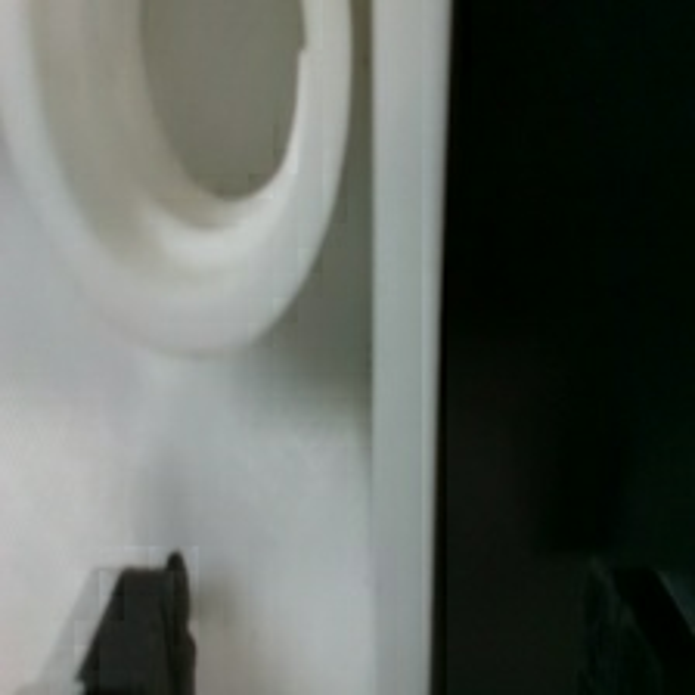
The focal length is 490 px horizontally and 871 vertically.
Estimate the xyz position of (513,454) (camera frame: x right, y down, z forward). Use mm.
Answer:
(29, 11, 87)

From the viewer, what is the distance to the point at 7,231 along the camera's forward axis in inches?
3.06

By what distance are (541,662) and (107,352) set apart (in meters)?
0.087

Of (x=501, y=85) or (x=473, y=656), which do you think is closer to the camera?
(x=501, y=85)

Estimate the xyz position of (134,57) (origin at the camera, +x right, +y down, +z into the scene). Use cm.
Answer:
(-3.1, -2.3, 6.9)

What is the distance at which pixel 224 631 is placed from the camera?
9.3 cm

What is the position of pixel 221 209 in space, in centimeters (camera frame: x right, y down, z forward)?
(-1.9, -1.1, 7.1)

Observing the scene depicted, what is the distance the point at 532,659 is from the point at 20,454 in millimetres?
98

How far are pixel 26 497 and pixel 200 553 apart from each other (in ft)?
0.103

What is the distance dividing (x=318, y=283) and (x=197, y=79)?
24mm

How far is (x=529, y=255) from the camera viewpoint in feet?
0.260

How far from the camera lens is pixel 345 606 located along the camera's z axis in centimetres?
9.1

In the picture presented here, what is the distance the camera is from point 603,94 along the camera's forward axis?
0.074 m

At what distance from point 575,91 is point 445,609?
0.185 ft

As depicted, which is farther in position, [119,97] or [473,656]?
[473,656]

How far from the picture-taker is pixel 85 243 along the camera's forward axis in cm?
5.7

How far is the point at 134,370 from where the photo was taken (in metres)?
0.083

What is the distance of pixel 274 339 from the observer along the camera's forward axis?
0.080m

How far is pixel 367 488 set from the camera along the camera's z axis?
86mm
